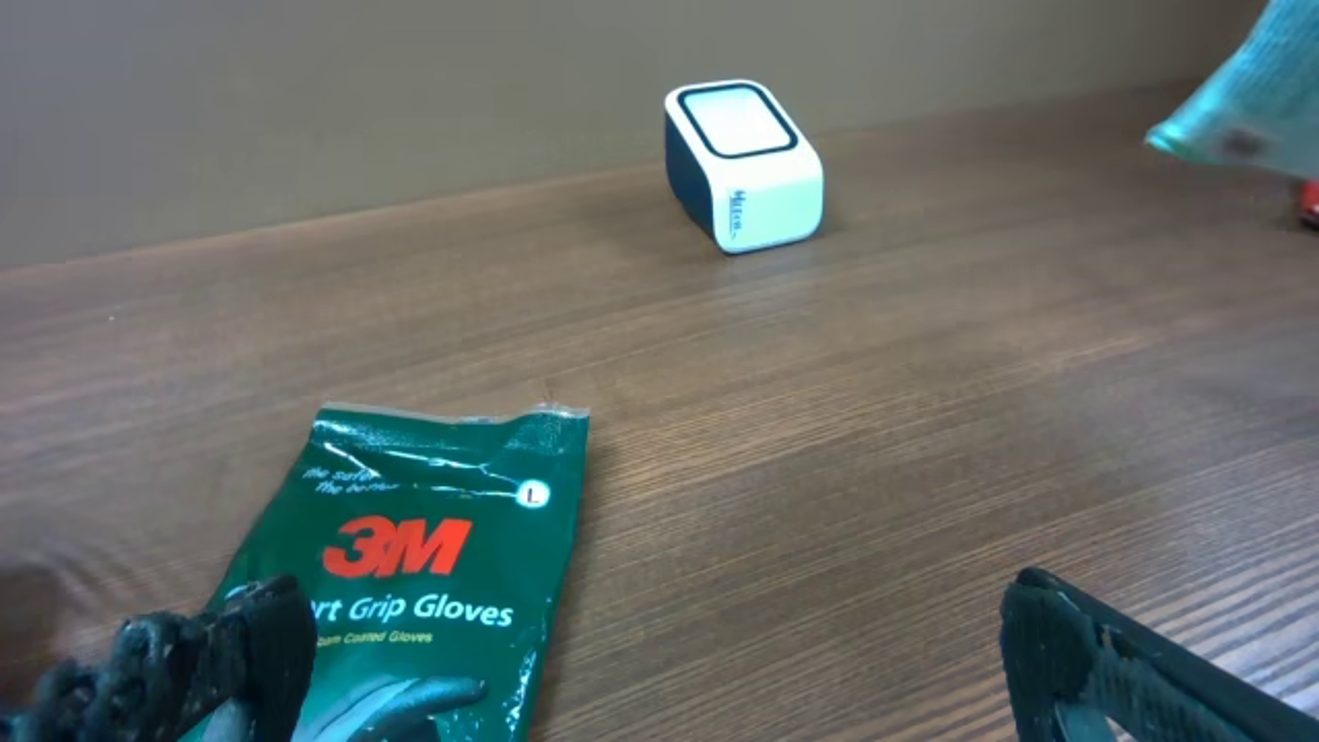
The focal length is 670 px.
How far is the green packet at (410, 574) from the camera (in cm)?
26.9
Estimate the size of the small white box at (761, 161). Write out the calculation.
True span ≈ 11.4 cm
Edge pixels: (669, 175), (816, 154)
Span in the image = sqrt((816 - 669)^2 + (175 - 154)^2) = 148 px
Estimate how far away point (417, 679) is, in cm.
22.2
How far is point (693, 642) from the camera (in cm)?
25.2
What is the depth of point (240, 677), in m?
0.08
